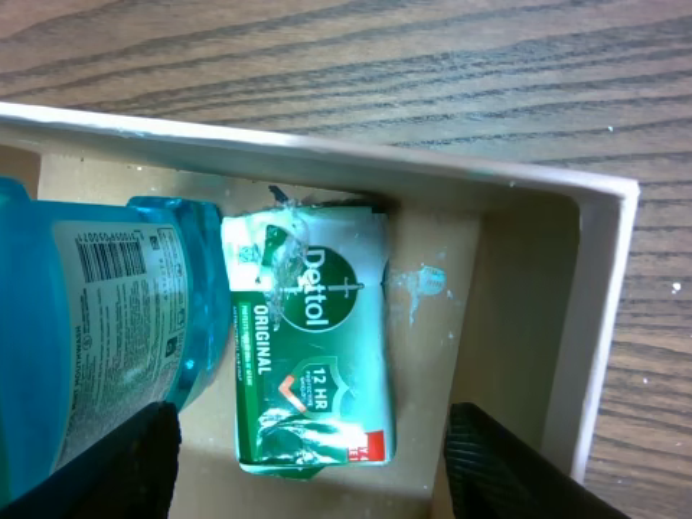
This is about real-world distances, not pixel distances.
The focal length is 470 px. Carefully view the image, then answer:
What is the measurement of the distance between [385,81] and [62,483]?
0.527 ft

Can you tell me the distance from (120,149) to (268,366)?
81 mm

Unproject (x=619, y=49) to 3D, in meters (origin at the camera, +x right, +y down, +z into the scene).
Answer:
(0.094, -0.073, 0.170)

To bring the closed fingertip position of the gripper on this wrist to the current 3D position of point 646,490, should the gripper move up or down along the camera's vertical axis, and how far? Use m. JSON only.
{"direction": "down", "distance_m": 0.050}

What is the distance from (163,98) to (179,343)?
106 mm

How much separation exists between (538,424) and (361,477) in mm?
111

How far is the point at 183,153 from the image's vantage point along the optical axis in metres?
0.116

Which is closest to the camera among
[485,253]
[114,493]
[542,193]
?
[114,493]

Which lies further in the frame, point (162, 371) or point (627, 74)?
point (627, 74)

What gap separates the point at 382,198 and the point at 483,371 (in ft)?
0.228

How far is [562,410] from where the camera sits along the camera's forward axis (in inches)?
3.28

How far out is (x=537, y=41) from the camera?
17.2 centimetres

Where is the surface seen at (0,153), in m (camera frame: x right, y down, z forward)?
(-0.132, -0.041, 0.166)

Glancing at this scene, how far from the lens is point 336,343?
151mm

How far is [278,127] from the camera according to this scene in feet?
0.589

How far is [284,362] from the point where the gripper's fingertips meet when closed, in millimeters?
58

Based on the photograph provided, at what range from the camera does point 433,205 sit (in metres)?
0.170

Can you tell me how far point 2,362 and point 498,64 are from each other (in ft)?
0.571

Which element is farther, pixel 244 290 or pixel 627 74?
pixel 627 74

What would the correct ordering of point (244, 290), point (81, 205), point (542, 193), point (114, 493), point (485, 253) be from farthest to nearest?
point (485, 253) → point (244, 290) → point (81, 205) → point (542, 193) → point (114, 493)

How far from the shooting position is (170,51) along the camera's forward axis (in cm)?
18.1

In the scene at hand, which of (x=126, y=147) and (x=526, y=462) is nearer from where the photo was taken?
(x=526, y=462)

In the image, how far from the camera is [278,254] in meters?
0.148

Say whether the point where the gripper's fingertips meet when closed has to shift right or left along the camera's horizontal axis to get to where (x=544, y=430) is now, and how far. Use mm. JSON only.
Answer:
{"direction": "right", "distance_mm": 45}

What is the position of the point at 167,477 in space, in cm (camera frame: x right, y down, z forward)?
(-3.6, 4.4, 9.0)

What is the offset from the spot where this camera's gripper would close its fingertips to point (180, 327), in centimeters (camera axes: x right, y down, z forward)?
(-3.9, -1.5, 3.7)

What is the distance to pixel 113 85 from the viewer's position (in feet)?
0.601
